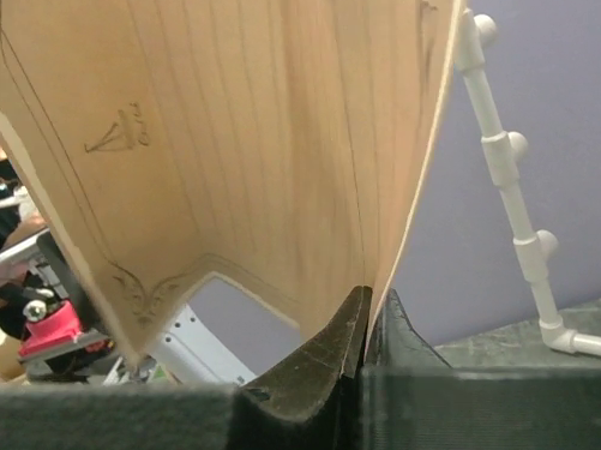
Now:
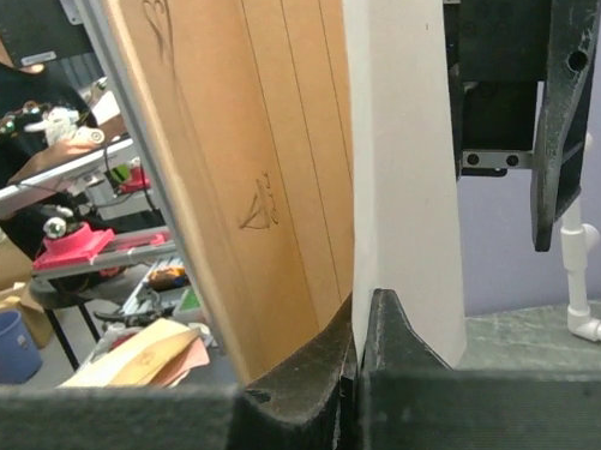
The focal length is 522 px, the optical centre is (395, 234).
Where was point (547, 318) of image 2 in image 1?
[524, 335]
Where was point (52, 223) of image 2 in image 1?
[31, 307]
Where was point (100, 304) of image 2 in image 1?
[97, 379]
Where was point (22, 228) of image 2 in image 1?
[11, 314]
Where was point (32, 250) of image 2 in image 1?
[19, 335]
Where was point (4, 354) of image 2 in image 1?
hidden
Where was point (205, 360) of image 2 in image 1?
hidden
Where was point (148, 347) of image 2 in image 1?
hidden
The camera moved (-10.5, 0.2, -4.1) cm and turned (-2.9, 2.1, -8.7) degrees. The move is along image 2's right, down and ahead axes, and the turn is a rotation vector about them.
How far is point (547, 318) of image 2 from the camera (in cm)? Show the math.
Same point in image 1: (524, 335)
Lens distortion: small
Without the rotation = (524, 335) rotated by (2.9, -2.1, 8.7) degrees = (488, 324)
Shift in x = 488 − 547 = -59 px
Pixels from centre = 488 − 395 = 93 px
Depth = (focal length × move right − pixels from centre × move ahead) / shift = (522 × (-10.5) − 93 × (-4.1)) / (-59) = (-5481 − (-381.3)) / (-59) = -5099.7 / (-59) = 86.4 cm
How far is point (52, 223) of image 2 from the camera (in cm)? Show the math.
Same point in image 1: (31, 307)
Lens distortion: small
Without the rotation = (31, 307) rotated by (2.9, -2.1, 8.7) degrees = (-2, 223)
Shift in x = -2 − 52 = -54 px
Pixels from centre = -2 − 395 = -397 px
Depth = (focal length × move right − pixels from centre × move ahead) / shift = (522 × (-10.5) − (-397) × (-4.1)) / (-54) = (-5481 − 1627.7) / (-54) = -7108.7 / (-54) = 131.6 cm
